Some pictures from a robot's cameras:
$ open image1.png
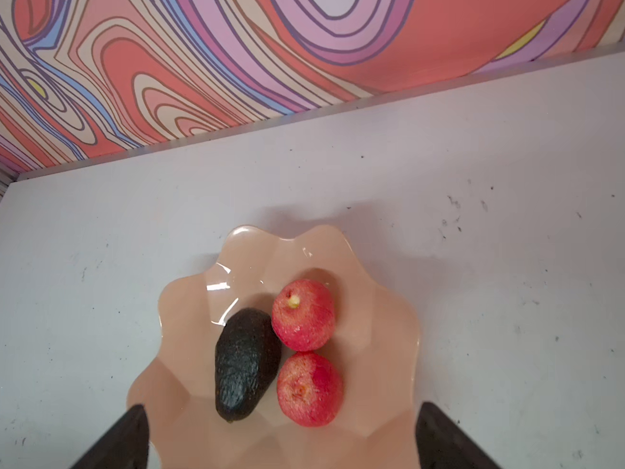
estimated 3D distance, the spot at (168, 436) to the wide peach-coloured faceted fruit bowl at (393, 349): 8.1 inches
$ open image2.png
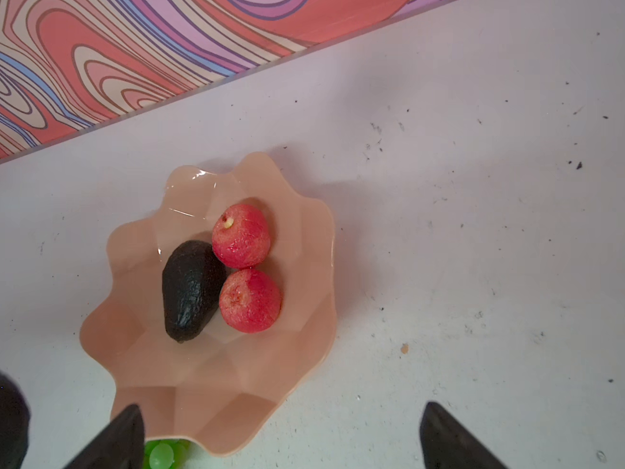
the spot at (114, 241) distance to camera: 12.6 inches
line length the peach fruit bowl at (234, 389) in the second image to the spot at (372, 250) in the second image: 6.8 inches
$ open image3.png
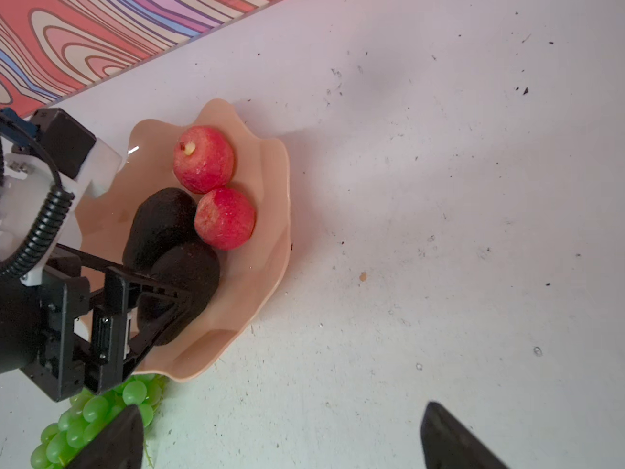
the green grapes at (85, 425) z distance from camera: 9.2 inches
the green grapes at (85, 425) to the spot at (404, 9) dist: 19.4 inches
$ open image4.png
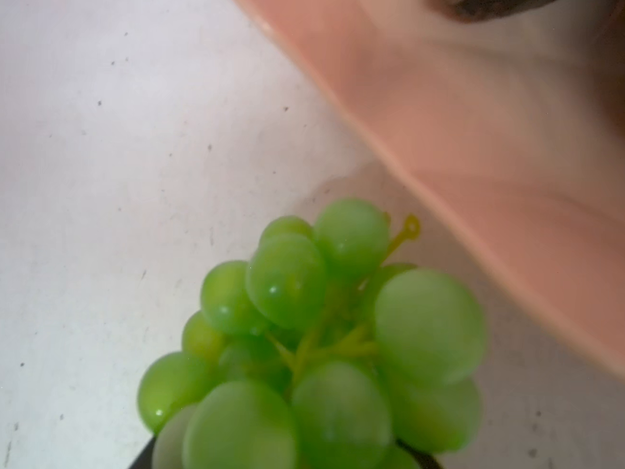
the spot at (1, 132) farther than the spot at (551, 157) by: 2.6 inches
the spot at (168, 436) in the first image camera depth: 10.5 inches
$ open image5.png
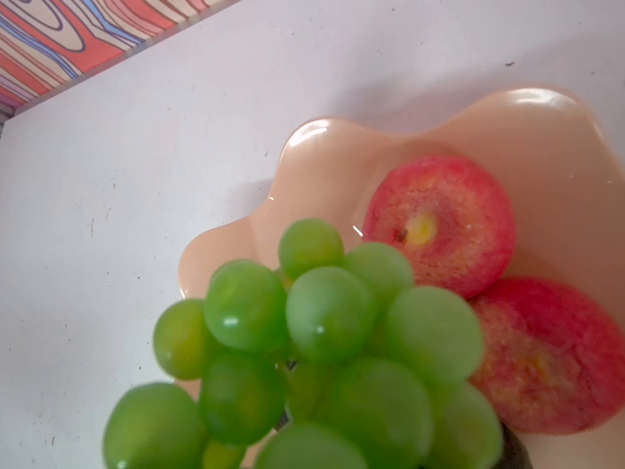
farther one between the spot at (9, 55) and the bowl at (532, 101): the spot at (9, 55)
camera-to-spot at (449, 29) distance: 8.9 inches
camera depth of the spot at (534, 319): 4.8 inches
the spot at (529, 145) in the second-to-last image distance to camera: 3.6 inches
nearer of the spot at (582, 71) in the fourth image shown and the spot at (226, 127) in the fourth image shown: the spot at (582, 71) in the fourth image shown
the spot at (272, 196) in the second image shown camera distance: 12.5 inches
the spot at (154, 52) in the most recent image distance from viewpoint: 14.2 inches
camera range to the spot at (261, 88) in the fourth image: 5.3 inches
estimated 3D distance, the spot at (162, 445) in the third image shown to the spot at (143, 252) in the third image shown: 6.5 inches
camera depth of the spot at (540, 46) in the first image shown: 16.4 inches
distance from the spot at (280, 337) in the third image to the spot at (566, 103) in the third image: 12.1 inches
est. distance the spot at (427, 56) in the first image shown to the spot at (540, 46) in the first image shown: 5.0 inches
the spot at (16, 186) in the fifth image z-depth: 16.8 inches
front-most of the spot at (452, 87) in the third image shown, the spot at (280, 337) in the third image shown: the spot at (280, 337) in the third image shown
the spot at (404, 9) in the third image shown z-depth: 14.9 inches
